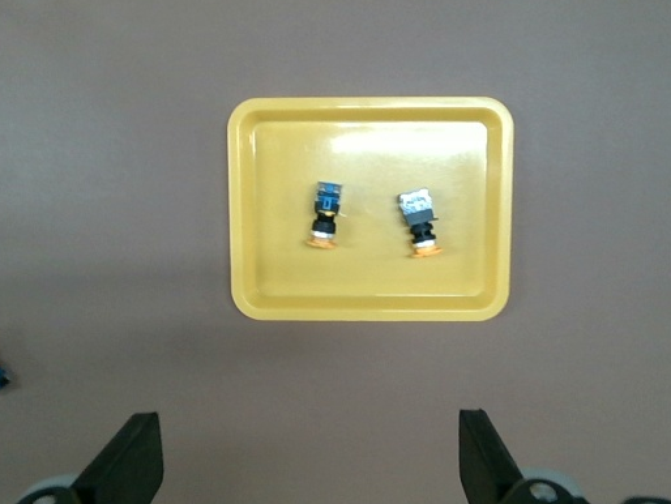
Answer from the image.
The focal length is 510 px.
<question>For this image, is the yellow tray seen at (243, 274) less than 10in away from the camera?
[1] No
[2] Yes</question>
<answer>1</answer>
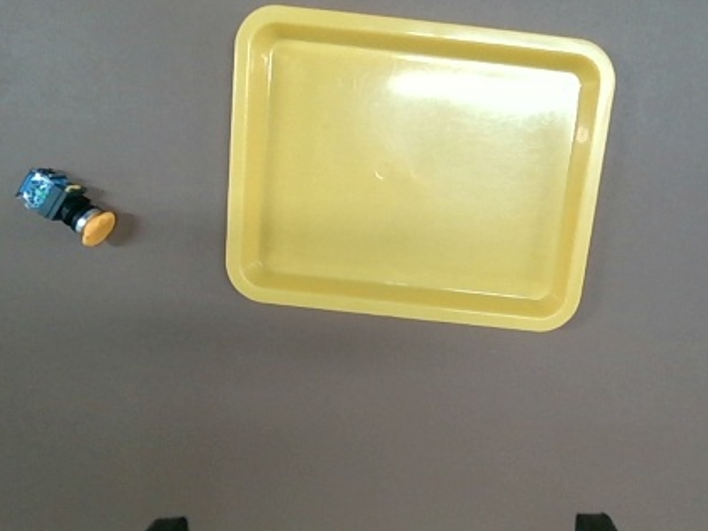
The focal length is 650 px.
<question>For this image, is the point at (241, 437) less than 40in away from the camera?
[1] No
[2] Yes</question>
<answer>2</answer>
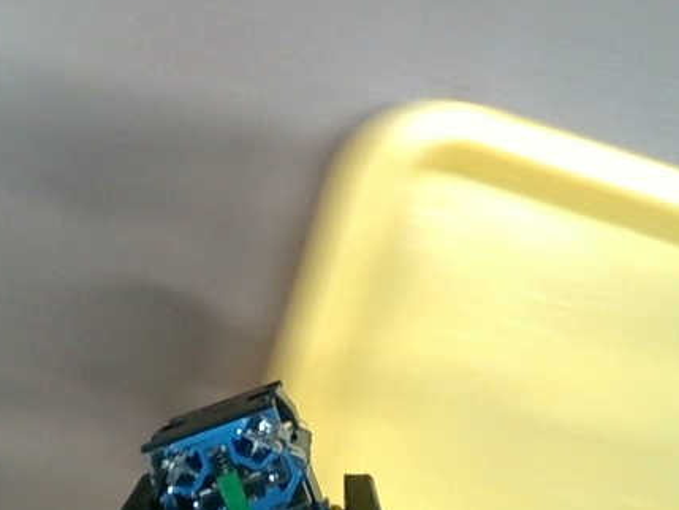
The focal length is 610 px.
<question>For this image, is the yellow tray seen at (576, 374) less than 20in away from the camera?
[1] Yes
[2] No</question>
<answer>1</answer>
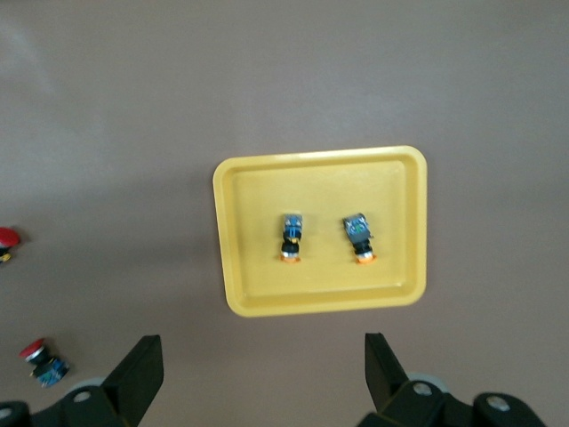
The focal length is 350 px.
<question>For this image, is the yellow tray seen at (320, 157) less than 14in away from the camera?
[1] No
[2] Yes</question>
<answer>1</answer>
